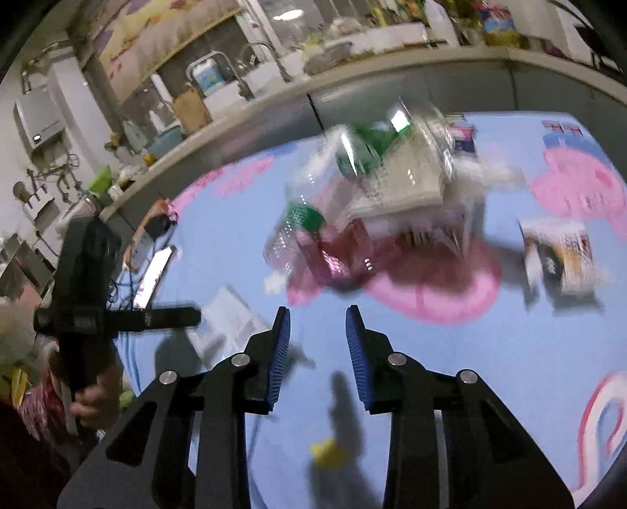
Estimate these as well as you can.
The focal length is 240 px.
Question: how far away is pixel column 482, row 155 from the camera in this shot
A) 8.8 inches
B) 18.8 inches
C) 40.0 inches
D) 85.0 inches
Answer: A)

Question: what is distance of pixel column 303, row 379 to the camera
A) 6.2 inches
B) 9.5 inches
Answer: A)

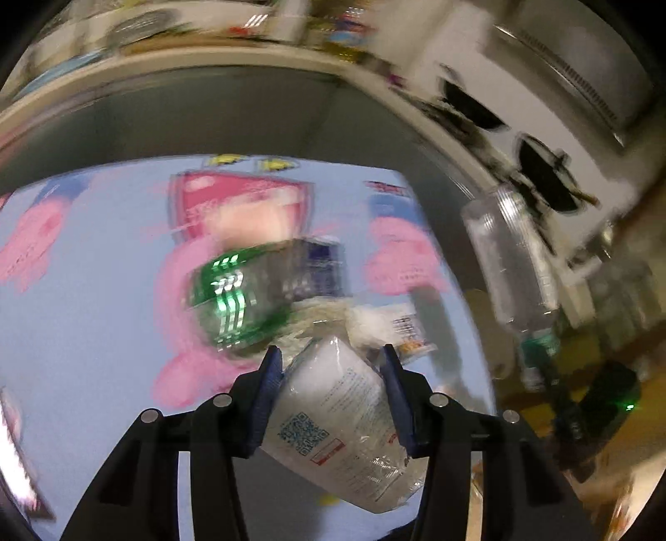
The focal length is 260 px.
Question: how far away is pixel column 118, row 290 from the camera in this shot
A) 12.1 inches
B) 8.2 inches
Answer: B)

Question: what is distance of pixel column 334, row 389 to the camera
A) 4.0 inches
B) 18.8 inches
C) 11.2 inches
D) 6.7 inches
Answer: A)

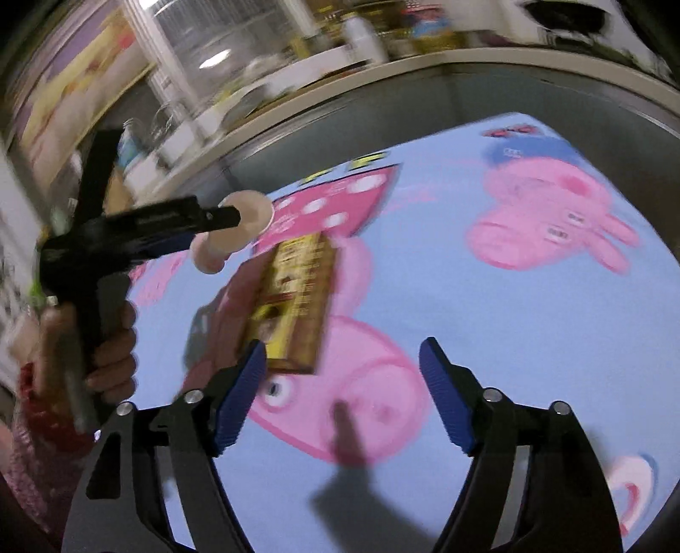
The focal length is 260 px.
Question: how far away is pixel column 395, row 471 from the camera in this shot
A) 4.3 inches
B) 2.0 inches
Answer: A)

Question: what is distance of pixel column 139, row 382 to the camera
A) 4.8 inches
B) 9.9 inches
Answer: B)

